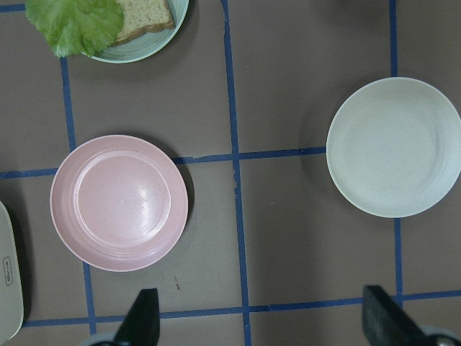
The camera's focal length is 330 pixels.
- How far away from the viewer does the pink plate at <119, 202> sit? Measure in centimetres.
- It's roughly 51.6 centimetres from the lens.
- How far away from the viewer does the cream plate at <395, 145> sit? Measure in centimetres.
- It's roughly 50.3 centimetres from the lens.
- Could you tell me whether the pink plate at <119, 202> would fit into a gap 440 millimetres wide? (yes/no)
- yes
